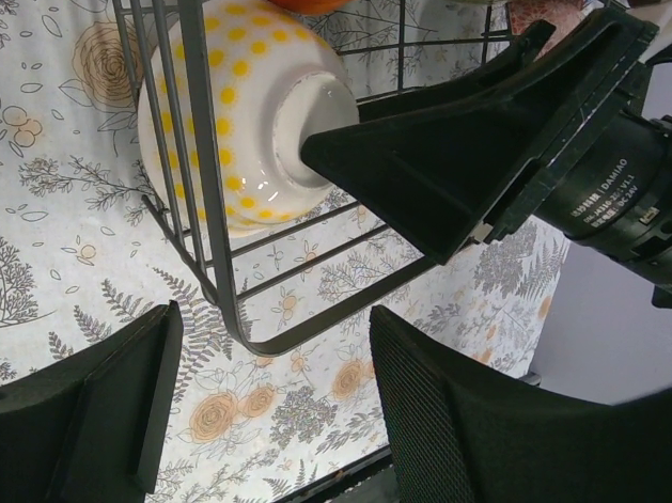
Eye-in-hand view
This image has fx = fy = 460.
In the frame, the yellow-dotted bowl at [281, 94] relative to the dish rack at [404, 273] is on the left.
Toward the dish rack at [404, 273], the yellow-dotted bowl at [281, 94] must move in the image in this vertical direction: down.
